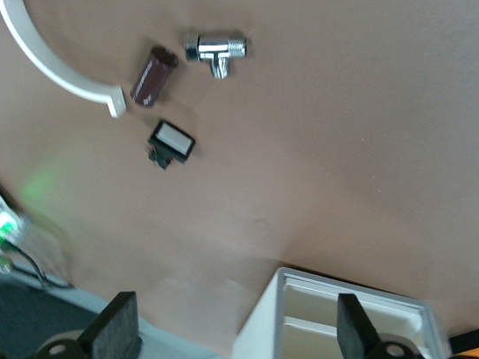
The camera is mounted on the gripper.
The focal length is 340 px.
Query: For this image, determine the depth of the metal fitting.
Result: Approx. 32.0 cm
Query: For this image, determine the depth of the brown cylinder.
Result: Approx. 33.2 cm
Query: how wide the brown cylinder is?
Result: Approx. 2.5 cm
